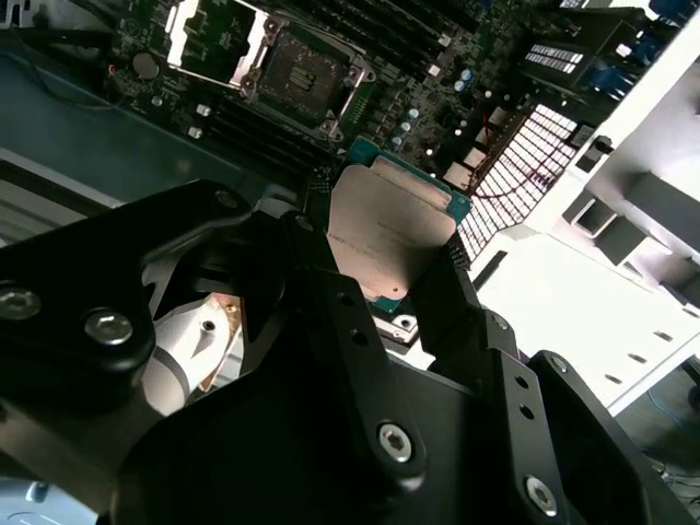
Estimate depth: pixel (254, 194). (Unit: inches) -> 14.5in
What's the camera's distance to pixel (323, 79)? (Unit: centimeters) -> 34.7cm
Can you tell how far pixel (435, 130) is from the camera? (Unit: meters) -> 0.366m
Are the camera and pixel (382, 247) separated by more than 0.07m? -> Yes
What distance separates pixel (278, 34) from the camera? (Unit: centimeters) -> 33.0cm
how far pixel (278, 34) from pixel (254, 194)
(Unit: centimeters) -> 12.6cm
